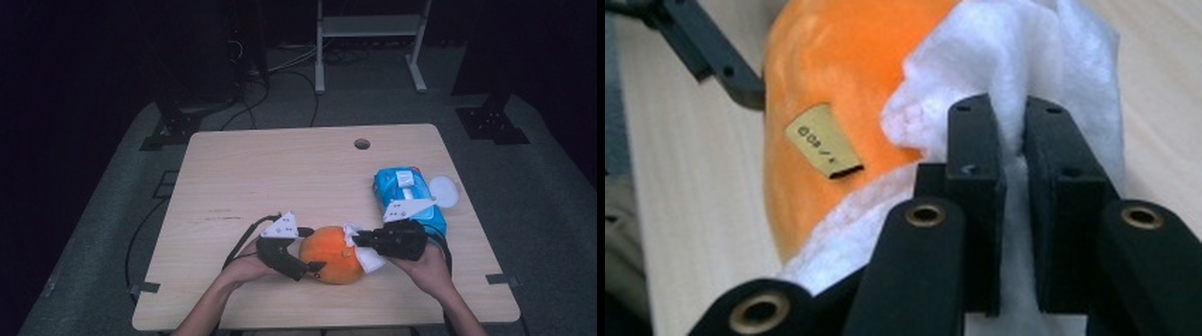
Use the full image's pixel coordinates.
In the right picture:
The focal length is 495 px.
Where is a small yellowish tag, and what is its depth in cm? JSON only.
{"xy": [824, 141], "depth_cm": 11.2}
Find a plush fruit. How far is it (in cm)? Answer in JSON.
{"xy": [837, 53], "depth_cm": 12.8}
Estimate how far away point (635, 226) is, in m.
0.337
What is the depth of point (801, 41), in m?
0.140
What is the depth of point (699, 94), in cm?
28.0
